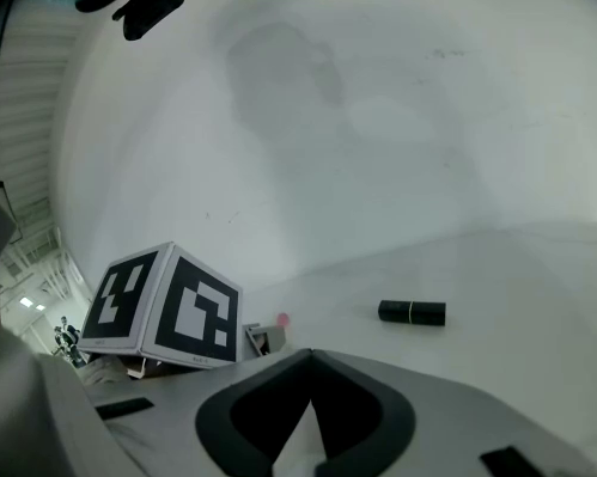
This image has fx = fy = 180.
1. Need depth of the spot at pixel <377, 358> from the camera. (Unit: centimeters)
14.5 centimeters, roughly.
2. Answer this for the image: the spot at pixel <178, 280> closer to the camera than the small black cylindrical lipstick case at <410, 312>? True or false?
true
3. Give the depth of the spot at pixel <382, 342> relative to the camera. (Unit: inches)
The depth is 6.2 inches.
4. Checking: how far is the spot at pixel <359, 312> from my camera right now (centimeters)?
It's roughly 21.3 centimeters from the lens.
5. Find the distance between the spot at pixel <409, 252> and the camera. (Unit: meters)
Approximately 0.276 meters.
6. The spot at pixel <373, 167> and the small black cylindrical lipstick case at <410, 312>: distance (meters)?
It comes to 0.230 meters.
